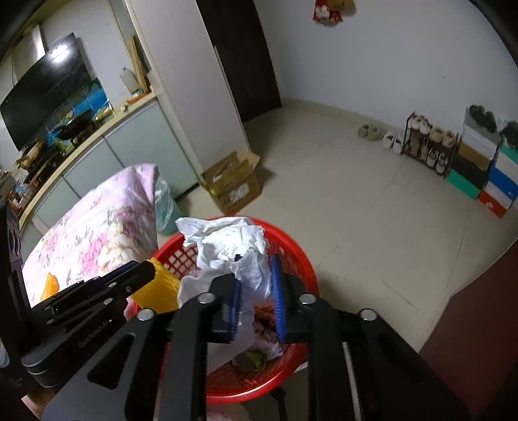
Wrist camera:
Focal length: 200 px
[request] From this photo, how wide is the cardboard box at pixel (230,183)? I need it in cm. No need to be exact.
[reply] Something like 30 centimetres.
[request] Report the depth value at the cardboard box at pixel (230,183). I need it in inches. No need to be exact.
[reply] I'd say 41 inches.
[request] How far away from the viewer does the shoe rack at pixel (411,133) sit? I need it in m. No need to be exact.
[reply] Roughly 1.01 metres.
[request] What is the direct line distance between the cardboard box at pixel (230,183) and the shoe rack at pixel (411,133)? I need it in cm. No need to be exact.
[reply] ~129 centimetres
